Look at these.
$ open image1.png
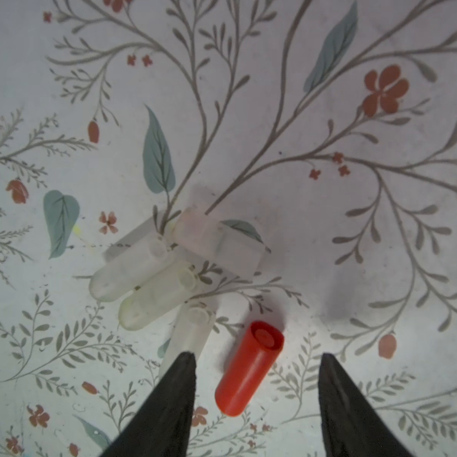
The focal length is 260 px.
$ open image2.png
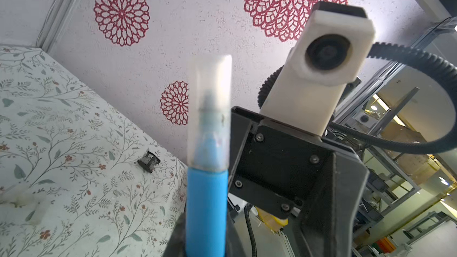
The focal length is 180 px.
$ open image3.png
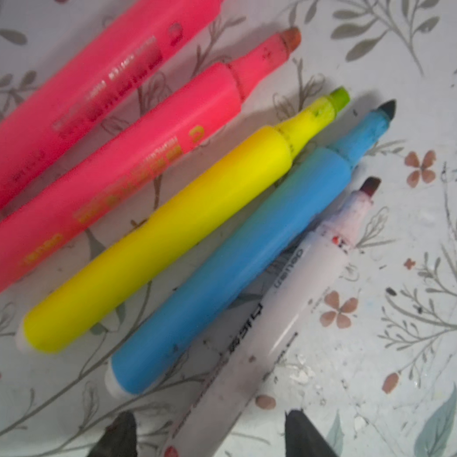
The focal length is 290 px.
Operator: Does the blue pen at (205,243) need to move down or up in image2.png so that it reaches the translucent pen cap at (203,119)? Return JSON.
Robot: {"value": "up"}
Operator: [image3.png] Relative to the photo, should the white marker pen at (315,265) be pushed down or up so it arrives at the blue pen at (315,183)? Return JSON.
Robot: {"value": "up"}
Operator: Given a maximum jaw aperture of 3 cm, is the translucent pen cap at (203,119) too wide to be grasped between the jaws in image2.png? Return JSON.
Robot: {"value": false}
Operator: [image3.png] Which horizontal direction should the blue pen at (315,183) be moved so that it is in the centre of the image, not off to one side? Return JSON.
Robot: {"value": "left"}
